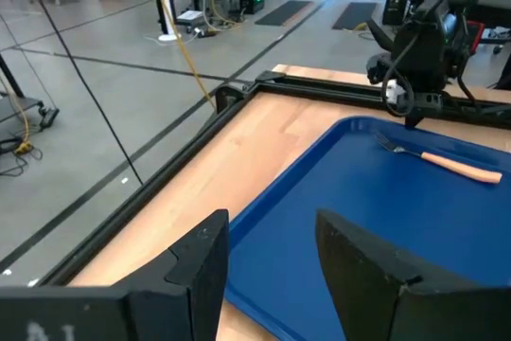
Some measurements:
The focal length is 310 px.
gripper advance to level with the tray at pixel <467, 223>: 0.258 m
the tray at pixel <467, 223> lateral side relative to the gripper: Right
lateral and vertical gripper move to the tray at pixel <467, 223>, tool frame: Right: 0.284 m, then down: 0.143 m
